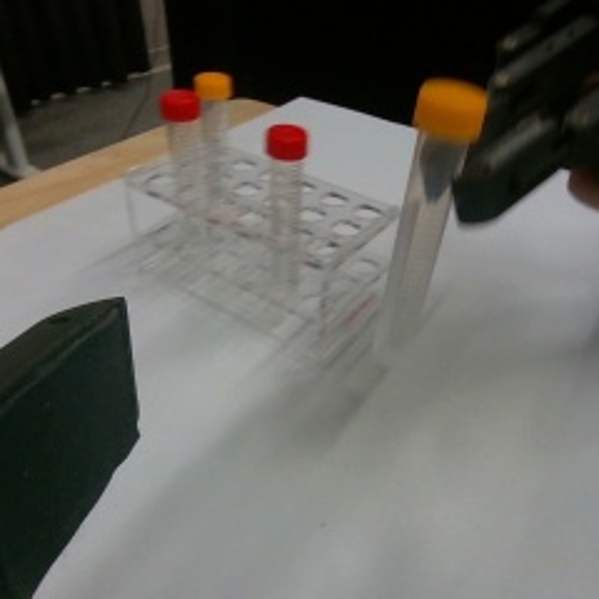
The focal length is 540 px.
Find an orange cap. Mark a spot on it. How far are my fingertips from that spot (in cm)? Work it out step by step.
Where the fingertips would meet: pixel (393, 336), depth ≈ 11.4 cm
Orange cap: pixel (450, 101), depth ≈ 16.0 cm
Ahead = object depth − fingertip depth = 16.0 − 11.4 = 4.6 cm
Right of the fingertips ≈ 2.1 cm
Down from the fingertips ≈ -6.6 cm
Total distance = √(ahead² + right² + down²) = √(4.6² + 2.1² + (-6.6)²) = 8.3 cm
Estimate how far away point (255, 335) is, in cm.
33.3
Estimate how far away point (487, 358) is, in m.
0.33
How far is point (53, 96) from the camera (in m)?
2.18
